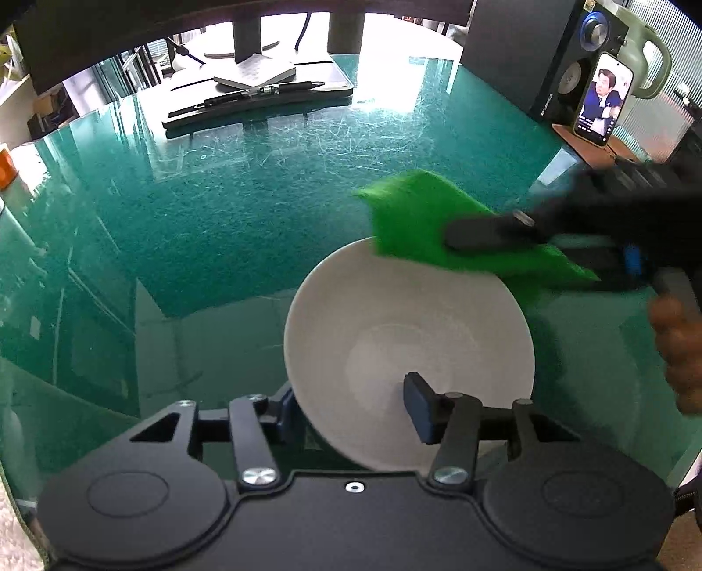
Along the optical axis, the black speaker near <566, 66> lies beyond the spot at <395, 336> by 13.8 cm.
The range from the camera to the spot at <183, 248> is 20.3 cm.
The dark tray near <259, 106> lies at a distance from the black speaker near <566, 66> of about 40.8 cm.
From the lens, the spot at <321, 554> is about 3.9 cm away.
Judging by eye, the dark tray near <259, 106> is 29.4 cm from the camera.
